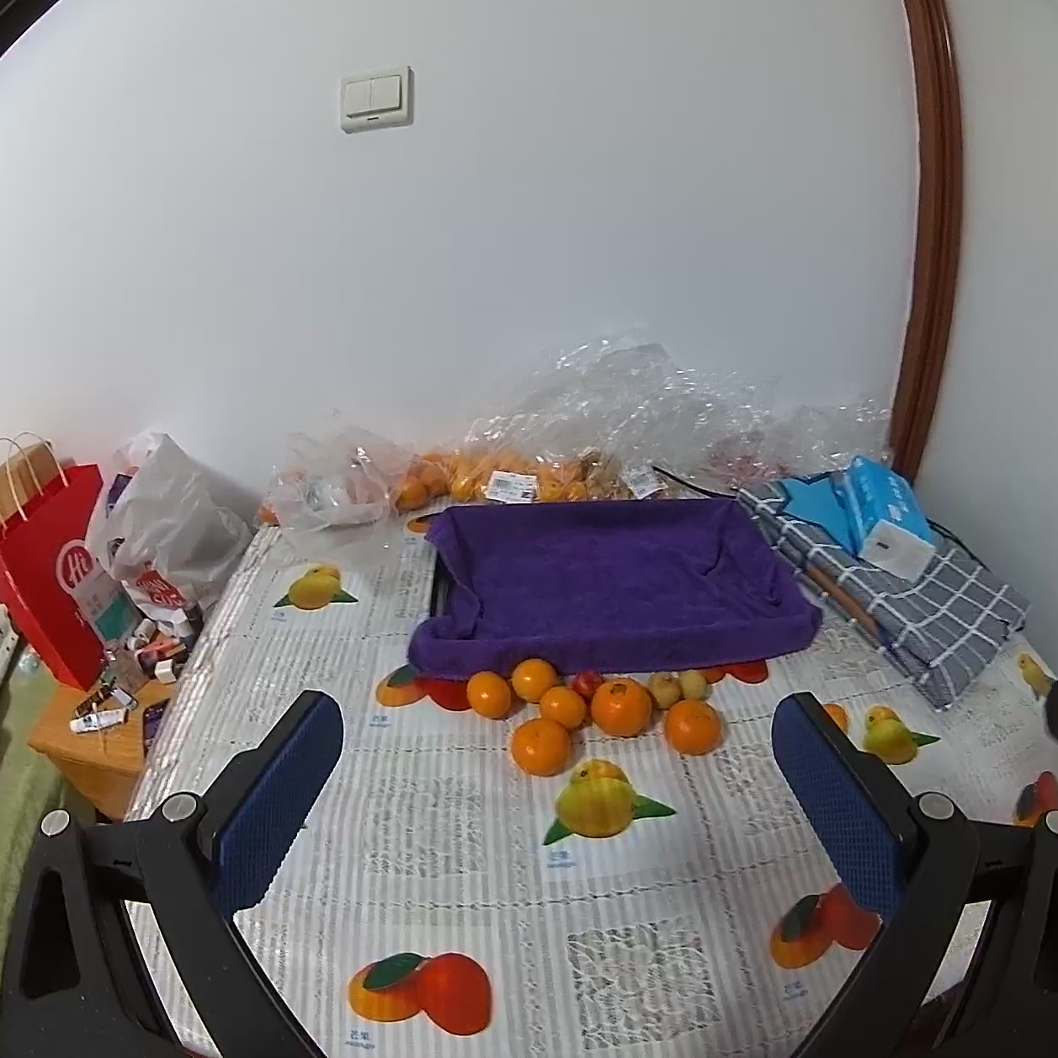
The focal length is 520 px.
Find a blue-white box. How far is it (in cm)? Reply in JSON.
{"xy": [887, 523], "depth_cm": 46.3}
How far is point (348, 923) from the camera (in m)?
0.229
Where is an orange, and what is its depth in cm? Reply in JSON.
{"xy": [541, 744], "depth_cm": 32.4}
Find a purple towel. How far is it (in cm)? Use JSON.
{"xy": [630, 585], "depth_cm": 49.8}
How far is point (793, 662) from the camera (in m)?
0.417
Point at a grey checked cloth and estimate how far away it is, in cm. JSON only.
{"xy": [943, 626], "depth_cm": 41.2}
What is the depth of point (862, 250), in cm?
57.7
